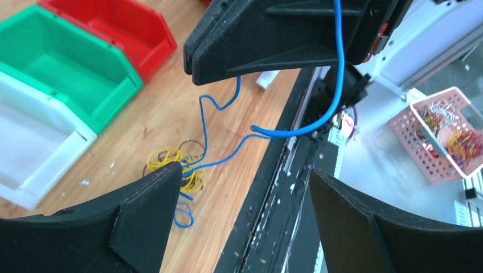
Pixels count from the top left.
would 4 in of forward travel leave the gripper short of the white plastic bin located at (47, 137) yes
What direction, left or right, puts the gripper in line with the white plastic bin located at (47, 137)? left
